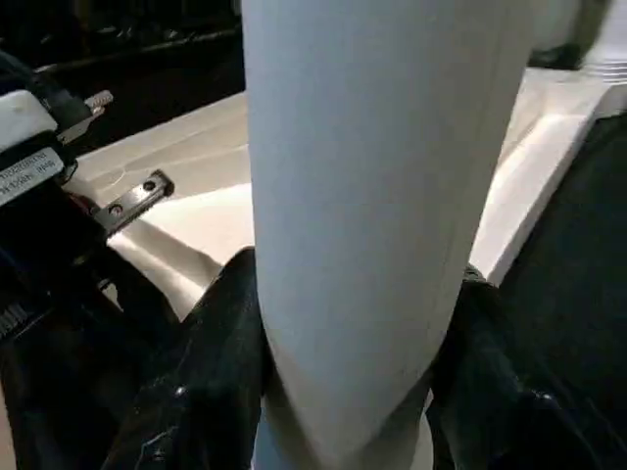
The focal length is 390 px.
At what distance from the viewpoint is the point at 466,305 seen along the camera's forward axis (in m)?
0.072

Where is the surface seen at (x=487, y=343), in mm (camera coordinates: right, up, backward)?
(29, -17, -63)

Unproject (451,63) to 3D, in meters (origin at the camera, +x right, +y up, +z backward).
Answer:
(0.015, 0.019, -0.042)

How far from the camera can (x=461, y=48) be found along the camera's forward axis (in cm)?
4.1

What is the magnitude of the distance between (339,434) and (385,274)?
4.0 cm

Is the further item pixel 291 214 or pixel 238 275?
pixel 238 275

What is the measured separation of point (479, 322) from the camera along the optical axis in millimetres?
67

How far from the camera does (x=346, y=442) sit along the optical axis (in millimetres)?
77

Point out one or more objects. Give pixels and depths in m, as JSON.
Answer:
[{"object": "tube", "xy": [372, 196], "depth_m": 0.049}]

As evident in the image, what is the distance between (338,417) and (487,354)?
0.030 m

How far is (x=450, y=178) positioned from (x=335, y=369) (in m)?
0.037

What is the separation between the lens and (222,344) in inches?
2.46

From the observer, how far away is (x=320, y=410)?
7.3 centimetres

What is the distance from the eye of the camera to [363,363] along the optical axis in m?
0.065

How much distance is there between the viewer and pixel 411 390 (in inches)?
2.86

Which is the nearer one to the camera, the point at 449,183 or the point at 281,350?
the point at 449,183

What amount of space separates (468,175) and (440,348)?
0.036 metres
